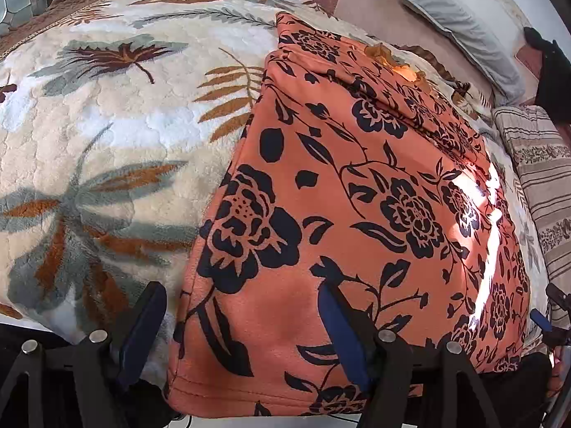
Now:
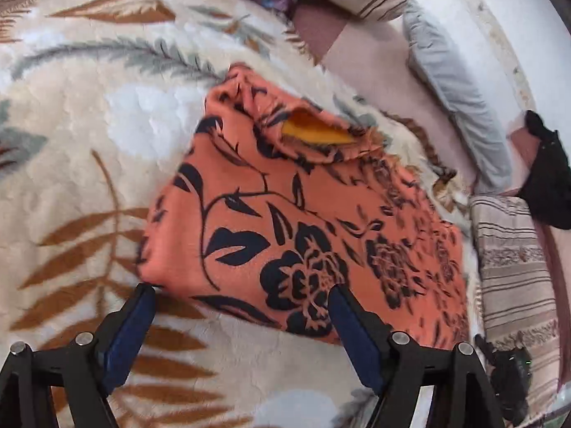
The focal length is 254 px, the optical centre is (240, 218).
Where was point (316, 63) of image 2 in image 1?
[329, 16]
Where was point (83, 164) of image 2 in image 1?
[216, 51]
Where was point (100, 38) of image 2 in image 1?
[182, 10]
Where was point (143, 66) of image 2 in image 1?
[222, 20]
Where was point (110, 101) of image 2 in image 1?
[214, 32]
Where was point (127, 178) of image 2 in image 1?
[243, 57]
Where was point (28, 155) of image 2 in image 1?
[179, 49]
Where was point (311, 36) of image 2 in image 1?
out of view
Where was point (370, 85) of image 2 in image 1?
[376, 25]
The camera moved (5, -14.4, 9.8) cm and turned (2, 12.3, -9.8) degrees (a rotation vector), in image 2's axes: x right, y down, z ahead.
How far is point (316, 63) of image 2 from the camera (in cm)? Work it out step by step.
Same point in image 1: (329, 16)
Lens distortion: too large to triangulate
Depth by eye ≈ 40.4 cm
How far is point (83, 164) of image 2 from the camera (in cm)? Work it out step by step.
Same point in image 1: (216, 51)
Lens distortion: too large to triangulate
Depth by eye ≈ 12.9 cm
